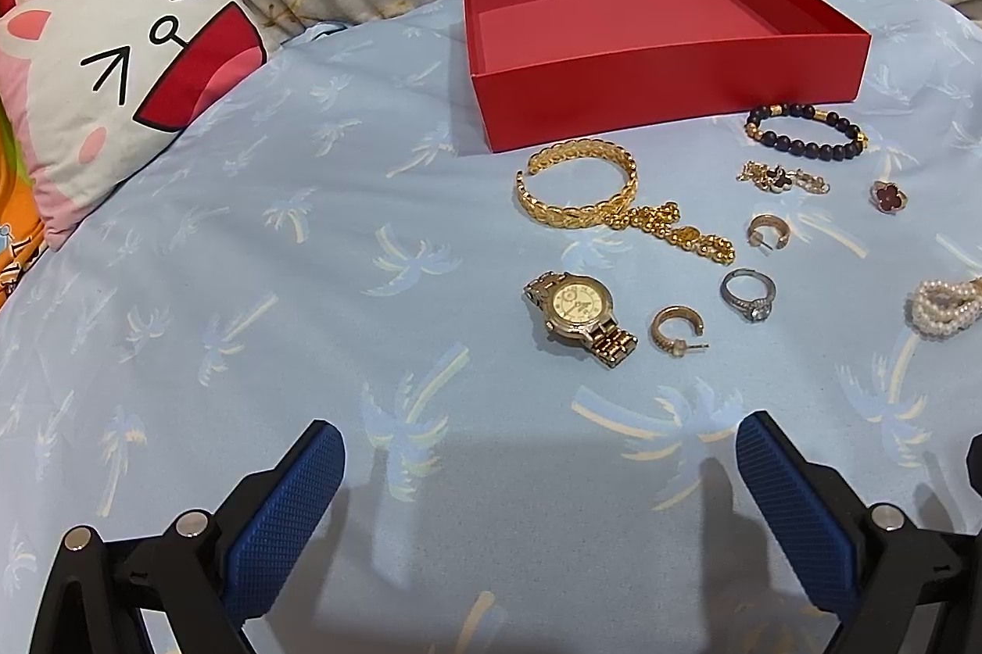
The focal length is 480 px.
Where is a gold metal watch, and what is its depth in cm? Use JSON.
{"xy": [576, 305], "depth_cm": 15.5}
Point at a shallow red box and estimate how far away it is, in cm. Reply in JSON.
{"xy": [603, 37], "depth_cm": 33.4}
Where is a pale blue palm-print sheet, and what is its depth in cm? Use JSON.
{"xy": [542, 584], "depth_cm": 10.7}
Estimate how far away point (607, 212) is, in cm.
19.9
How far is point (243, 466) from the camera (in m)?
0.141
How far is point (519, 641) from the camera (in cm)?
9.7
